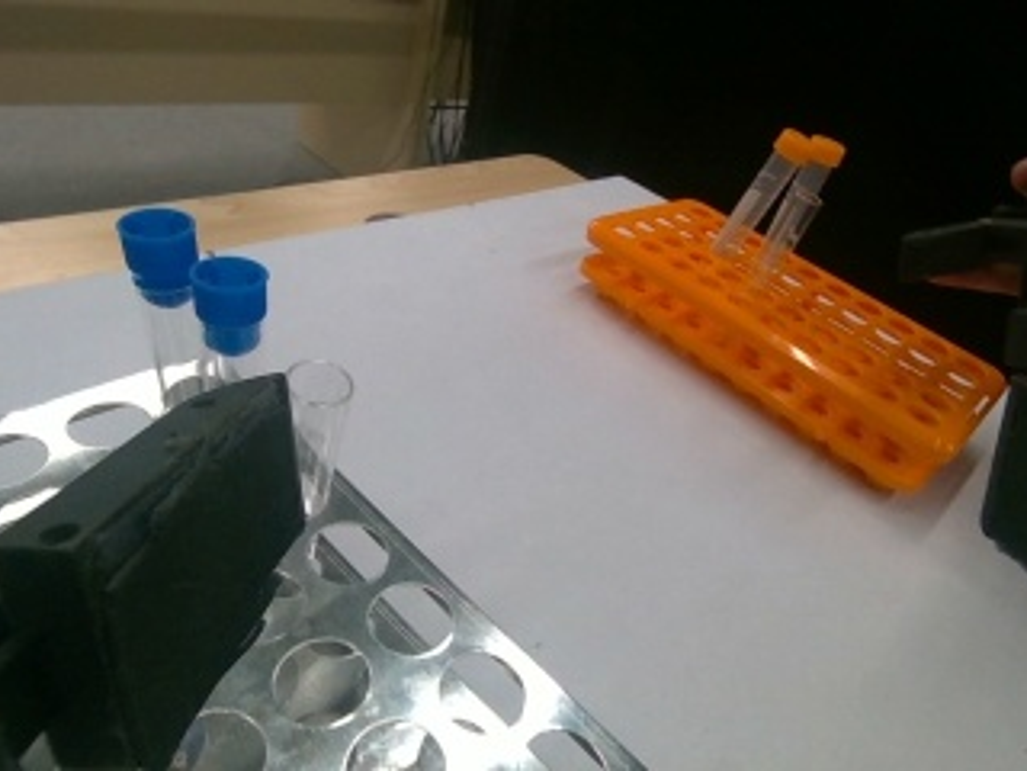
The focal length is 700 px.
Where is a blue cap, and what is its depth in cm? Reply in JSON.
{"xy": [229, 281], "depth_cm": 15.9}
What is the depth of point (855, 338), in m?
0.40
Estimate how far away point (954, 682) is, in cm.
27.8
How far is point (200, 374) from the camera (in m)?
0.19
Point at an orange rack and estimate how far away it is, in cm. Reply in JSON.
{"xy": [877, 390], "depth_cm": 36.2}
